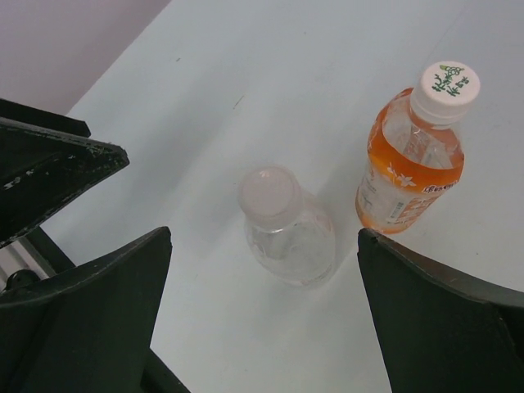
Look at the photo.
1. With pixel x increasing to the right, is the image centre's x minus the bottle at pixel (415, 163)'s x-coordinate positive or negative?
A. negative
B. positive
A
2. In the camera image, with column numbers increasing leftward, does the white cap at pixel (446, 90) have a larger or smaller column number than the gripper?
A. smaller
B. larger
A
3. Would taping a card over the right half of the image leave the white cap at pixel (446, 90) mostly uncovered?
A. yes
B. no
B
